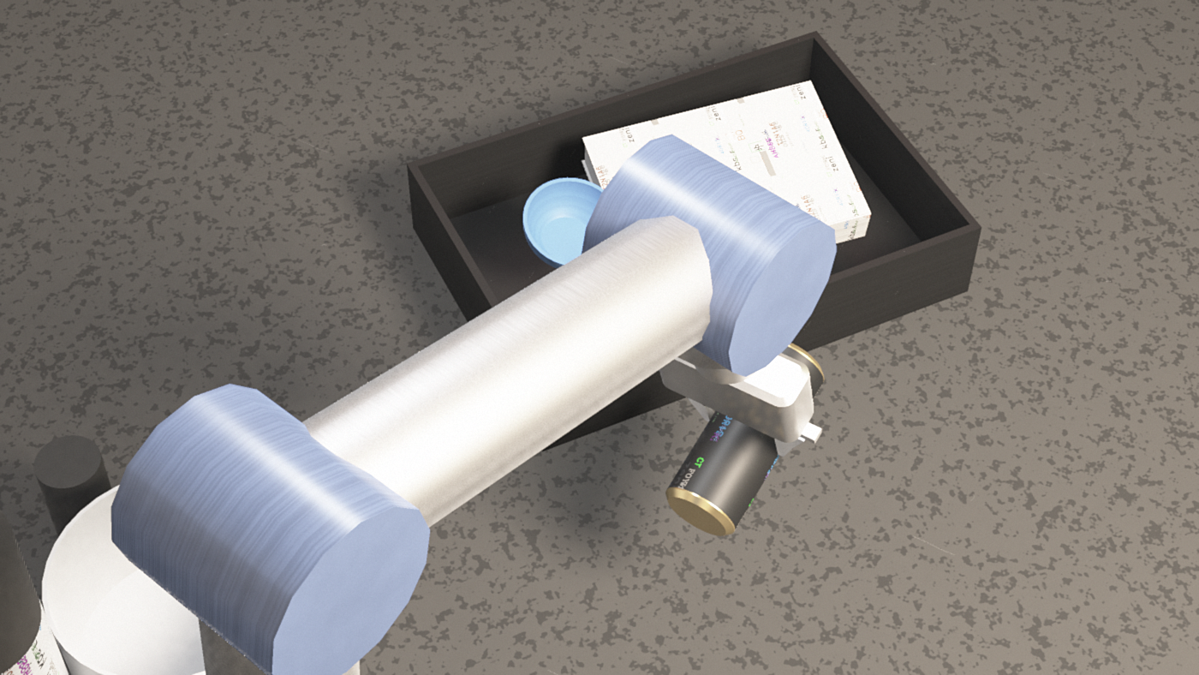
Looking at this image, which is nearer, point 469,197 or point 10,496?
point 10,496

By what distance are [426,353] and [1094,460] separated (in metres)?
0.689

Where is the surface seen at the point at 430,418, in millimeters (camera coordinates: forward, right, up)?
(933, -81, -39)

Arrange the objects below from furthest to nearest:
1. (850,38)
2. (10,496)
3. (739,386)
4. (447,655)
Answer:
(850,38) > (10,496) > (447,655) > (739,386)

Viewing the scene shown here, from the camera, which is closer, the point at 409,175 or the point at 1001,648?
the point at 1001,648

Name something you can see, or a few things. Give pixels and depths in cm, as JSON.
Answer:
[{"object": "bowl", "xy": [559, 218], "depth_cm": 156.2}]

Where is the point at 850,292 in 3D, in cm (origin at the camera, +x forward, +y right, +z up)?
(151.5, 19.4, 3.5)

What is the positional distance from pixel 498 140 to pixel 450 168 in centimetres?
4.5

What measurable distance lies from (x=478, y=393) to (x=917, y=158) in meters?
0.725

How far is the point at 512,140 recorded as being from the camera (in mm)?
1603

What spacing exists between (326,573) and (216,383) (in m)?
0.699

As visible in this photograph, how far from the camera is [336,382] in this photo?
5.004 ft

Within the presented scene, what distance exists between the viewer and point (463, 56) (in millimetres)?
1774

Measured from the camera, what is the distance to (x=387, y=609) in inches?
36.07

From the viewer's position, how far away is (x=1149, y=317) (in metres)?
1.572

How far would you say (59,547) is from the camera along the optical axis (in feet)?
4.303

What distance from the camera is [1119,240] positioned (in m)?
1.628

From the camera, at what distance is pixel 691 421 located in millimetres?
1501
